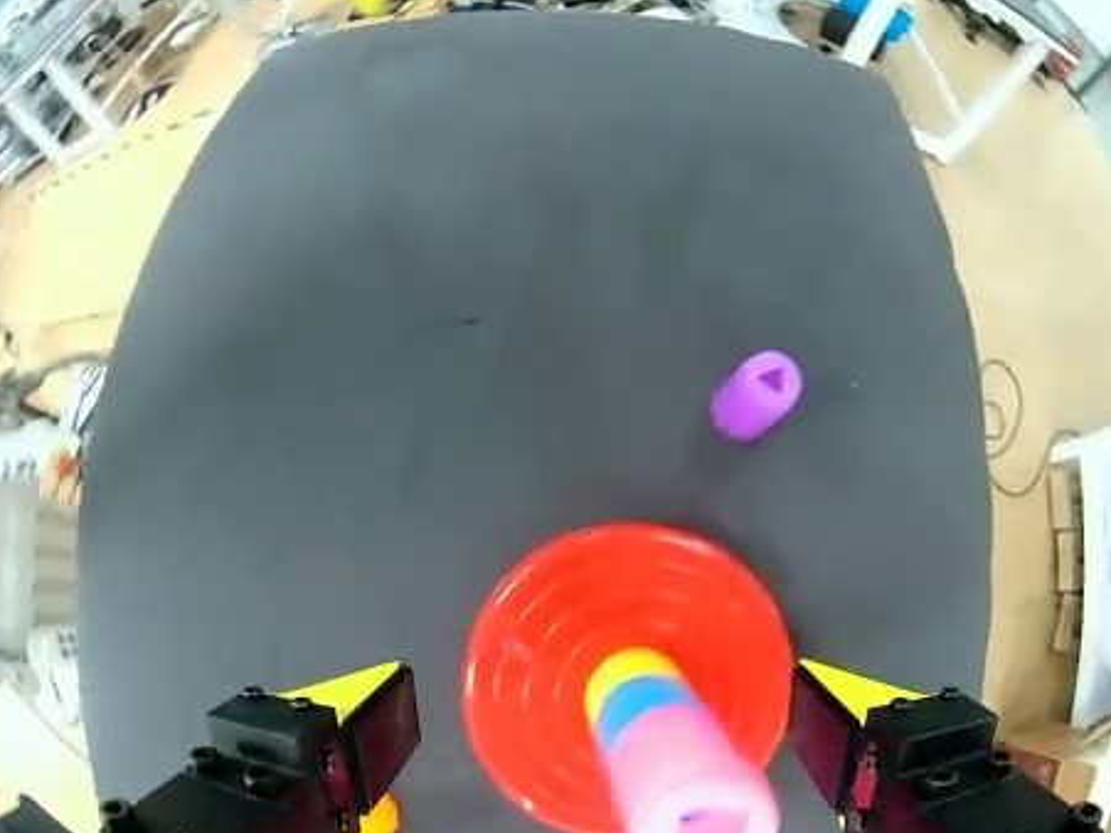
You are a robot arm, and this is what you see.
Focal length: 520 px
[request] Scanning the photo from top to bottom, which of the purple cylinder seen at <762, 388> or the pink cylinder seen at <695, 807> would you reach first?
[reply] the purple cylinder
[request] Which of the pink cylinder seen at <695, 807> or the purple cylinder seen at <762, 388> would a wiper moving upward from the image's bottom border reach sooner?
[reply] the pink cylinder
